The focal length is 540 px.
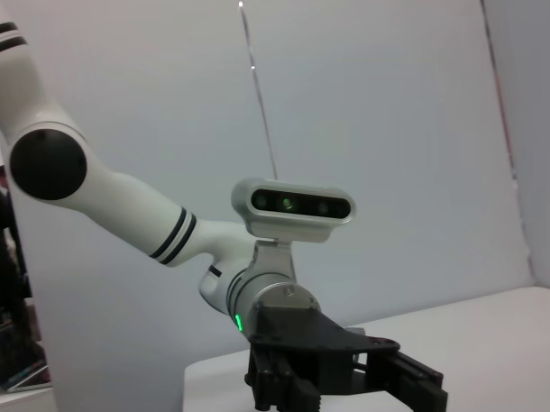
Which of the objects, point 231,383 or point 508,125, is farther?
point 508,125

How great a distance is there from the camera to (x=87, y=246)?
0.847 m

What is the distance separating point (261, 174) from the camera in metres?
0.887

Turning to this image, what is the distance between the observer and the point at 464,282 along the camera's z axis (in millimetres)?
931

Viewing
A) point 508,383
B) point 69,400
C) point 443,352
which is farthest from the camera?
point 69,400

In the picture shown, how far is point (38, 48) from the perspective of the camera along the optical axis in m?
0.830

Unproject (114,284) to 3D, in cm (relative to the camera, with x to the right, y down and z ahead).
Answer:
(-24.8, 12.2, 85.3)

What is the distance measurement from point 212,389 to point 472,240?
0.503m

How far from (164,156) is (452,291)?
52.8 centimetres

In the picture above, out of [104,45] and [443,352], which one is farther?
[104,45]

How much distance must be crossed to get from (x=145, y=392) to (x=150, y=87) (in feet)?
1.558

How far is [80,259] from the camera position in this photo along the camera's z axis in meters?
0.846

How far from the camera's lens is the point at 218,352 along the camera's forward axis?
0.872 meters

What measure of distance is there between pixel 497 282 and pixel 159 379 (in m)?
0.583

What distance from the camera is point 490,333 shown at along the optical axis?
2.425 ft

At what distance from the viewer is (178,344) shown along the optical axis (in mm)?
866

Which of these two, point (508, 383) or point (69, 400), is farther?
point (69, 400)

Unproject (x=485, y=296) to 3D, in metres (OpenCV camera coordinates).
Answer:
(0.355, 0.152, 0.926)

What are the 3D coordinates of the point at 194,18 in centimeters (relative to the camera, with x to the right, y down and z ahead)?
(-12.7, -29.5, 86.5)

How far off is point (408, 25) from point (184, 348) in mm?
641

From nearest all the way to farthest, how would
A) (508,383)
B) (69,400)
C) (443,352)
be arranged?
(508,383)
(443,352)
(69,400)

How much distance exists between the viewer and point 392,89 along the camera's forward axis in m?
0.910

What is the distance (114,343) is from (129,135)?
324 mm
